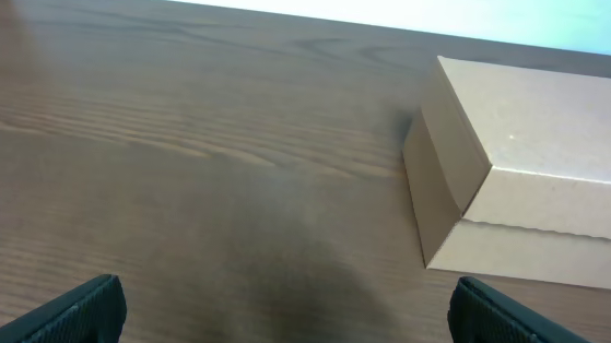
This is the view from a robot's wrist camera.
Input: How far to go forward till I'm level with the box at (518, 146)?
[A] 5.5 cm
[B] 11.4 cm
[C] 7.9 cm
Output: [B] 11.4 cm
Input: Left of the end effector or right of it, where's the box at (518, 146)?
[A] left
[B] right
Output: [B] right
